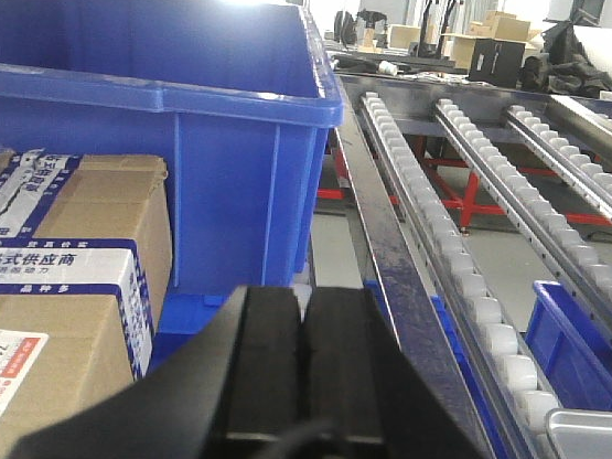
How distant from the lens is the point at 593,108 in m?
1.100

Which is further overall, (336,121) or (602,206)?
(602,206)

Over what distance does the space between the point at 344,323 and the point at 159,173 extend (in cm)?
24.8

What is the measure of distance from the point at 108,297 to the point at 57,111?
0.137 meters

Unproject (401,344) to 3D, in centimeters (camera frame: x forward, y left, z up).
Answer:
(42.4, -7.3, -8.8)

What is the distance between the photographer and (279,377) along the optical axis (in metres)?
0.091

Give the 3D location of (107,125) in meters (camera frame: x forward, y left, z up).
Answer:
(0.334, 0.123, 0.065)

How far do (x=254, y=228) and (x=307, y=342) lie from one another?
0.304m

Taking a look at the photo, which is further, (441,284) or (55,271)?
(441,284)

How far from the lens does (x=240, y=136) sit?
13.62 inches

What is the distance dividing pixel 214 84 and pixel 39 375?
1.887ft

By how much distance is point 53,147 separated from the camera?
1.122 ft

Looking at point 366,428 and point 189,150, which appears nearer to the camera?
point 366,428

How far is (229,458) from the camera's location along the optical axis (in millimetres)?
77

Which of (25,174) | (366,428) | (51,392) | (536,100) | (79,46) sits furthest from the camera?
(536,100)

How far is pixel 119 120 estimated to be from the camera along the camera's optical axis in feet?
1.090

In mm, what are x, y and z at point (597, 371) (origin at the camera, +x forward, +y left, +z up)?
(890, -461, -224)

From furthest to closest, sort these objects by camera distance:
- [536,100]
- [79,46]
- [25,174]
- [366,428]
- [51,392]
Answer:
[536,100]
[79,46]
[25,174]
[51,392]
[366,428]

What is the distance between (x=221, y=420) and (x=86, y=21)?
774mm

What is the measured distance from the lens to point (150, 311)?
1.174ft

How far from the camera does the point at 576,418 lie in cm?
35.3

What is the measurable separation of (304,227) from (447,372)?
149 mm

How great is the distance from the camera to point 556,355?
1.038m
